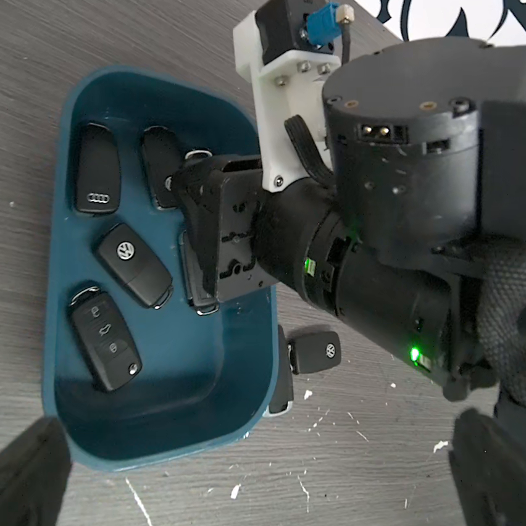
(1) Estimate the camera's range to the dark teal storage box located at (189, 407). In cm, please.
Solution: approx. 32.0 centimetres
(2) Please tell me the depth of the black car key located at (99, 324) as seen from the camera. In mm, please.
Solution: approx. 292 millimetres
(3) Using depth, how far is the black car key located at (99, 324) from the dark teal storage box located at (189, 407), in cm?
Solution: approx. 9.4 centimetres
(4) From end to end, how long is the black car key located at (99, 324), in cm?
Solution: approx. 7.0 centimetres
